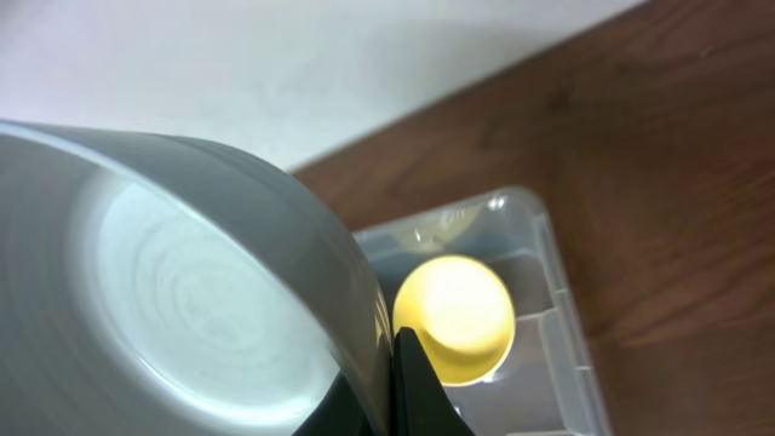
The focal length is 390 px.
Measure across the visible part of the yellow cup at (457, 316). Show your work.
Real size ≈ 12.0 cm
Edge pixels: (415, 269), (500, 363)
Size in pixels = √((500 - 415)² + (363 - 269)²) = 127 px
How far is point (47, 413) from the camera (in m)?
0.115
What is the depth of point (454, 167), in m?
0.495
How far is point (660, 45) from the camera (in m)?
0.418
